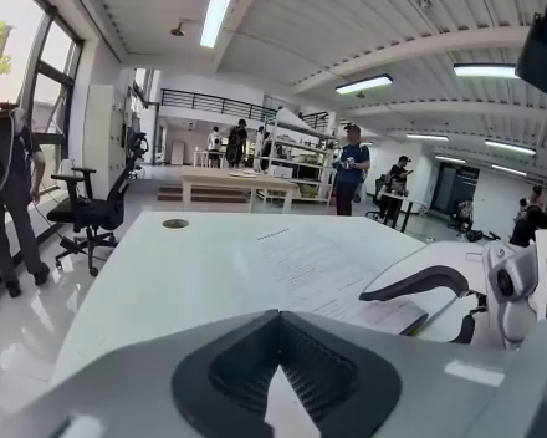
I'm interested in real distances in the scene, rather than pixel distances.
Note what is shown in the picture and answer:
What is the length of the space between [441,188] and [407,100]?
13.850 feet

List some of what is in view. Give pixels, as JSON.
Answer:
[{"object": "book", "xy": [315, 268]}]

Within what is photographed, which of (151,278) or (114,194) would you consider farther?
(114,194)

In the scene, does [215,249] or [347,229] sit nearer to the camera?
[215,249]

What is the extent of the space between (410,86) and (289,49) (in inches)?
91.68

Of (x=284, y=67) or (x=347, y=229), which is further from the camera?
(x=284, y=67)

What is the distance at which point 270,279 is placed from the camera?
0.265 meters

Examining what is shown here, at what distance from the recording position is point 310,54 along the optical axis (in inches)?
98.38

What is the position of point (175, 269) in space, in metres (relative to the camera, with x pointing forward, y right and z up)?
(0.247, -0.140, -0.072)

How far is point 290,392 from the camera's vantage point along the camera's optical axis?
126 mm

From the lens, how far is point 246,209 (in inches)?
137.85

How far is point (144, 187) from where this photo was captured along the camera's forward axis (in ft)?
11.402

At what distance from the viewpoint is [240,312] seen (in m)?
0.196

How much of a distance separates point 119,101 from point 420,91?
5.186m

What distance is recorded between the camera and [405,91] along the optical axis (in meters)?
2.846

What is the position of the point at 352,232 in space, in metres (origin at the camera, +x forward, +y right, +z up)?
(0.534, 0.236, -0.039)

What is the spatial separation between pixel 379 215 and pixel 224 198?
3777 mm

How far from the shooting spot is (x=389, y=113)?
4107 mm
